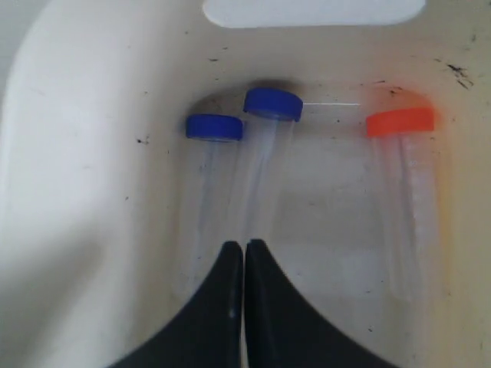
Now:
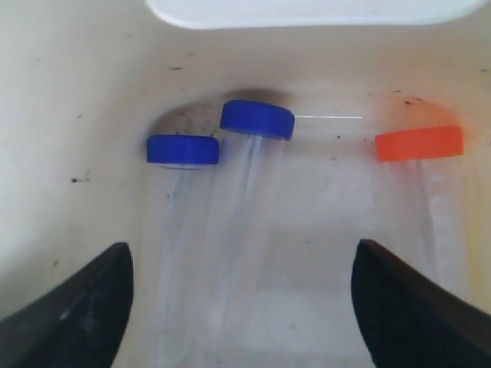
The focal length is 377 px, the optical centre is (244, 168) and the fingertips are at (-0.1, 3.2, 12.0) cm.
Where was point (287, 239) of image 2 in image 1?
[296, 202]
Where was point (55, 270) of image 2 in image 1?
[126, 203]
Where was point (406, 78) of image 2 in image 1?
[386, 69]
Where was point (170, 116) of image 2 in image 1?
[204, 101]
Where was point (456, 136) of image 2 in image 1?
[429, 115]
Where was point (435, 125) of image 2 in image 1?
[412, 107]
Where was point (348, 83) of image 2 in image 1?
[343, 74]
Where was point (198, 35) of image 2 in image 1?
[233, 33]
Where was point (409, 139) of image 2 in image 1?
[391, 117]
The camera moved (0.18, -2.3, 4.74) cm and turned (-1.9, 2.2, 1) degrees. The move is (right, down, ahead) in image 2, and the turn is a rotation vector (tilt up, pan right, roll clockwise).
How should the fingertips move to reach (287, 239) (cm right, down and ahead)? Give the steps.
Same point in image 1: (296, 202)
Lens distortion: small
Without the rotation = (296, 202) rotated by (1.9, -2.2, -1) degrees = (282, 189)
Disparity in y = 189 - 239 = -50 px
Pixels from centre = 189 - 168 = 21 px
Depth = (focal length × move down - pixels from centre × move ahead) / disparity = (377 × (-2.3) - 21 × 4.74) / (-50) = (-867.1 - 99.54) / (-50) = -966.64 / (-50) = 19.3 cm
Right of the camera = (x - centre x) × depth / focal length = (287 - 244) × 19.3 / 377 = 2.2 cm
Down from the camera = (y - centre y) × depth / focal length = (239 - 168) × 19.3 / 377 = 3.6 cm
From the fingertips = (right, down, depth) - fingertips = (2.2, 3.6, 19.3) - (-0.1, 3.2, 12.0) = (2.3, 0.4, 7.3) cm
Would closing now pinch that exact spot? no
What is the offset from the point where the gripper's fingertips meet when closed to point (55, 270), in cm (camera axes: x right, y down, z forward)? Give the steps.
Same point in image 1: (126, 203)
Lens distortion: small
Without the rotation = (126, 203) rotated by (1.9, -2.2, -1) degrees = (111, 193)
Disparity in y = 193 - 270 = -77 px
Pixels from centre = 193 - 168 = 25 px
Depth = (focal length × move down - pixels from centre × move ahead) / disparity = (377 × (-2.3) - 25 × 4.74) / (-77) = (-867.1 - 118.5) / (-77) = -985.6 / (-77) = 12.8 cm
Right of the camera = (x - centre x) × depth / focal length = (55 - 244) × 12.8 / 377 = -6.4 cm
Down from the camera = (y - centre y) × depth / focal length = (270 - 168) × 12.8 / 377 = 3.5 cm
From the fingertips = (right, down, depth) - fingertips = (-6.4, 3.5, 12.8) - (-0.1, 3.2, 12.0) = (-6.3, 0.3, 0.8) cm
Would closing now pinch that exact spot? no
